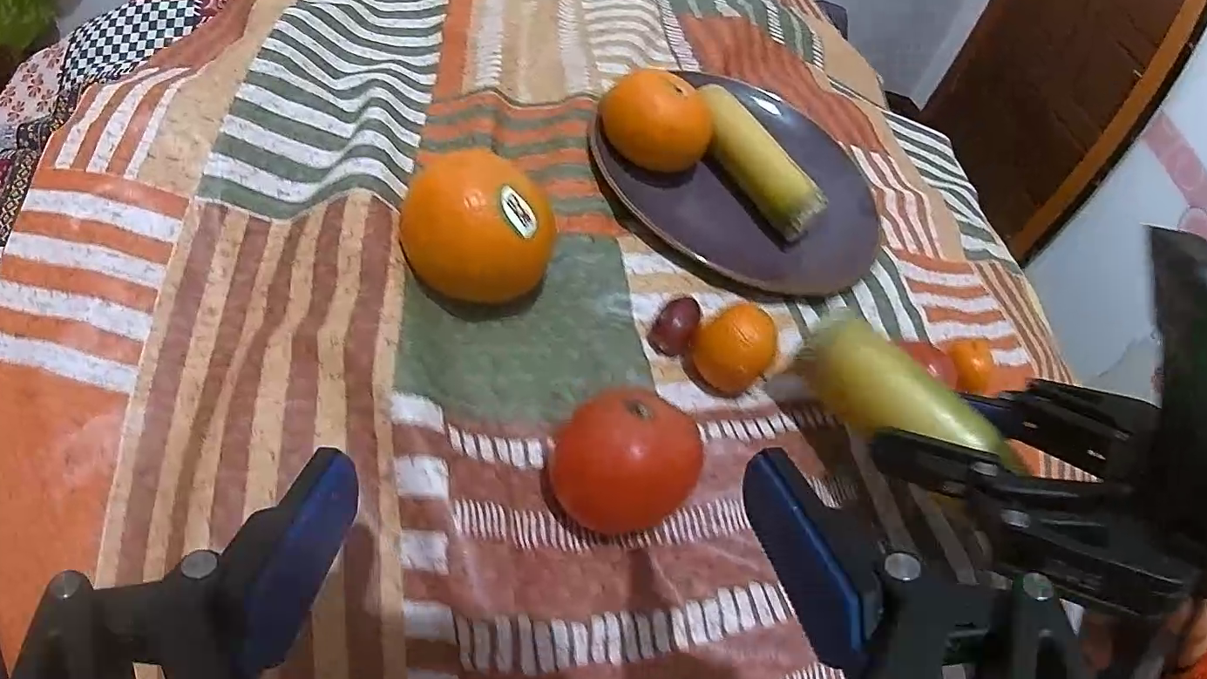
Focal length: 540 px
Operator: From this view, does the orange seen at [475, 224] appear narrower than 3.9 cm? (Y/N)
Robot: N.
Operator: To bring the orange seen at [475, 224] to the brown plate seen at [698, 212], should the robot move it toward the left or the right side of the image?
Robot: Right.
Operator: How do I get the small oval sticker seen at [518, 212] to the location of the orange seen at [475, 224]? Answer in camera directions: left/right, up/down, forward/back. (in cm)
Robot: 1.6 cm to the left, then 0.6 cm down, then 0.7 cm back.
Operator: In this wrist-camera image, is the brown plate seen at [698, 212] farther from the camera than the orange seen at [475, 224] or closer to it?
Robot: Farther.
